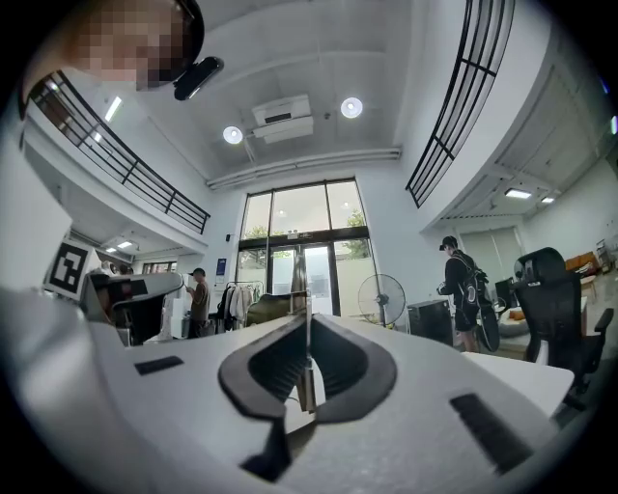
Prompt: How far off is the point at (408, 203) from whoever took this picture?
[A] 11.1 feet [B] 45.6 feet [C] 22.5 feet [D] 5.5 feet
Response: [A]

Prompt: How far off is the point at (366, 176) from whoever took this picture?
[A] 19.1 feet [B] 8.8 feet [C] 12.9 feet
Response: [C]

Prompt: How far off is the point at (176, 202) from whoever took this picture?
[A] 35.8 feet [B] 10.5 feet [C] 5.7 feet [D] 19.4 feet
Response: [B]

